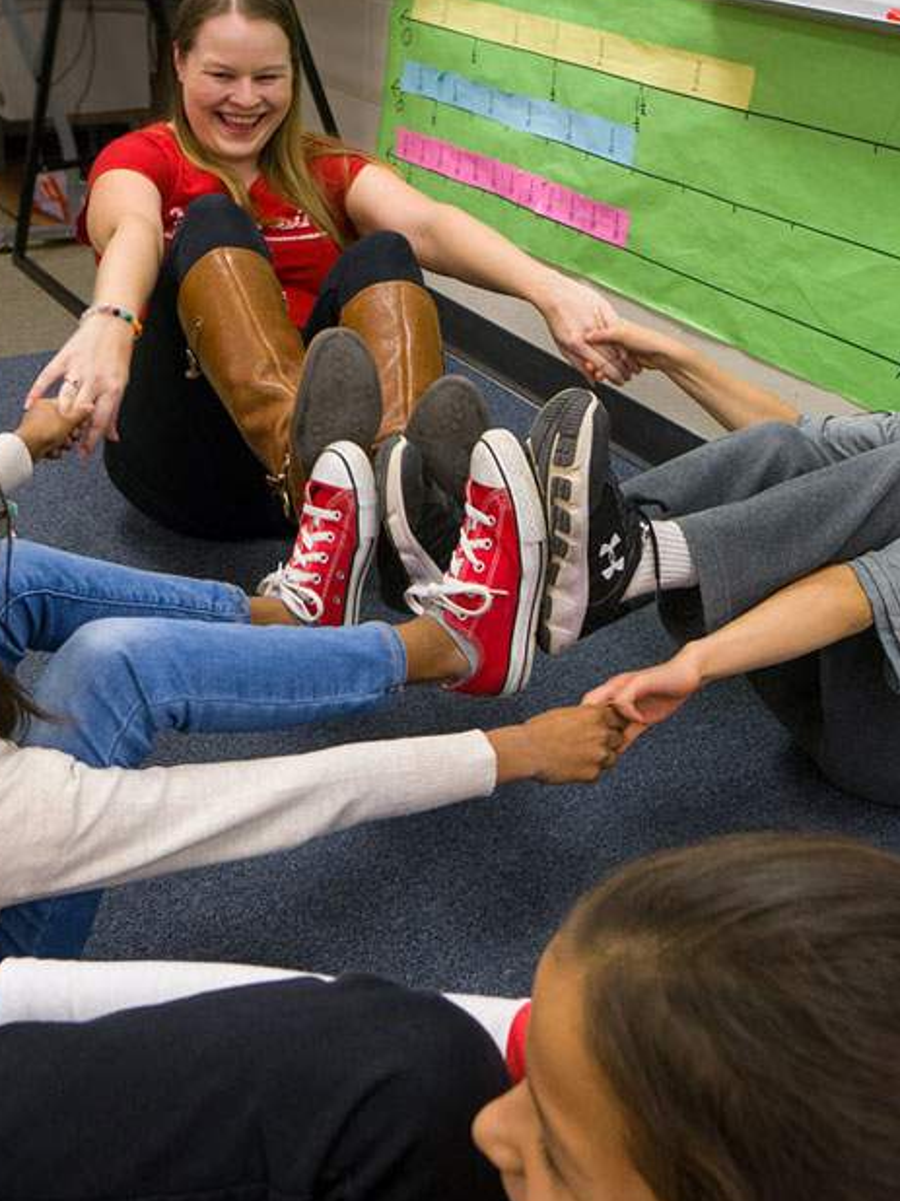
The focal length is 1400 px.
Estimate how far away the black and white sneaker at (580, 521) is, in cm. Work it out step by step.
Edge pixels: (580, 388), (595, 631)
Real span parallel to the image plane ≈ 25.5 cm
Apparent span = √((595 - 580)² + (631 - 388)²) = 243 px
Depth = focal length × real span / apparent span = 1400 × 25.5 / 243 = 146.9 cm
